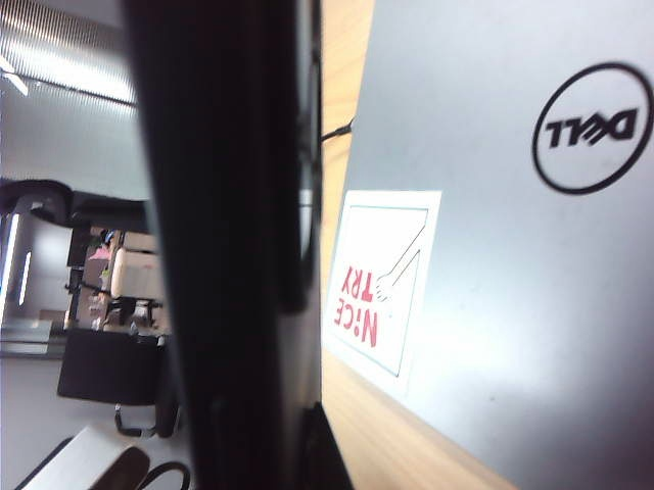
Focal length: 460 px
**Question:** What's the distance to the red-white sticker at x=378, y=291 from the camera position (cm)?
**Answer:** 23.5

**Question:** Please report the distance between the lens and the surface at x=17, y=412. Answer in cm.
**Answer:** 273.4

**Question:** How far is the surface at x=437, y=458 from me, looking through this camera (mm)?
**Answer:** 209

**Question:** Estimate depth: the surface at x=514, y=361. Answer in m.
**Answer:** 0.155

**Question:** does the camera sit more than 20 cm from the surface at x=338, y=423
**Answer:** yes

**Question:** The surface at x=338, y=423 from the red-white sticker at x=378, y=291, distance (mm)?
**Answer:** 108

